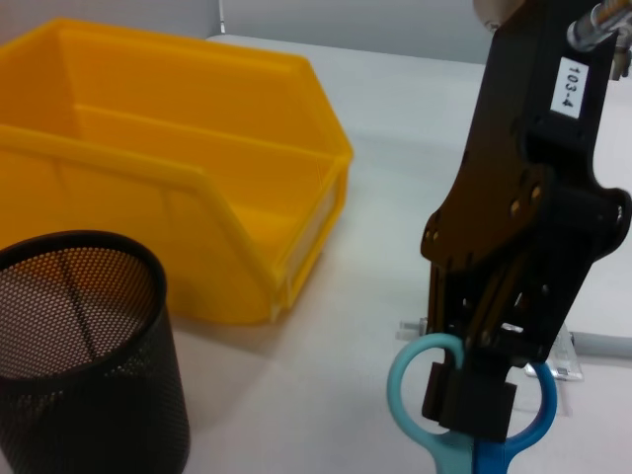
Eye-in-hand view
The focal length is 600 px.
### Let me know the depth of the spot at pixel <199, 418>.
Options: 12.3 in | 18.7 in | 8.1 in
12.3 in

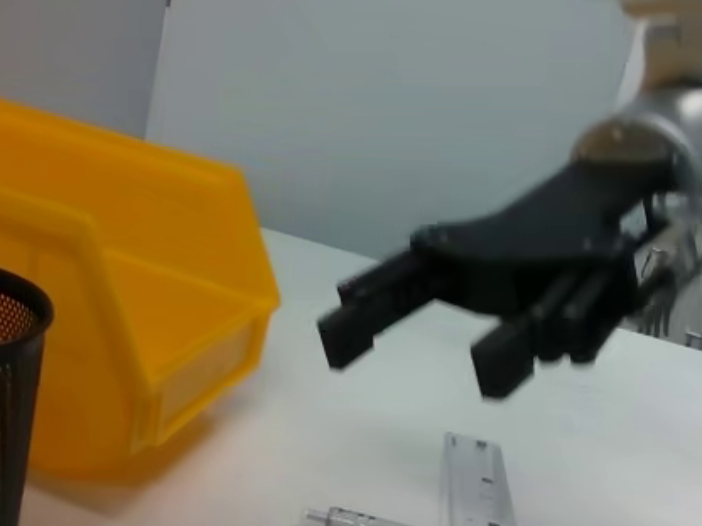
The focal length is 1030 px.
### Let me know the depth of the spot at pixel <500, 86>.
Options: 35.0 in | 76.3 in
35.0 in

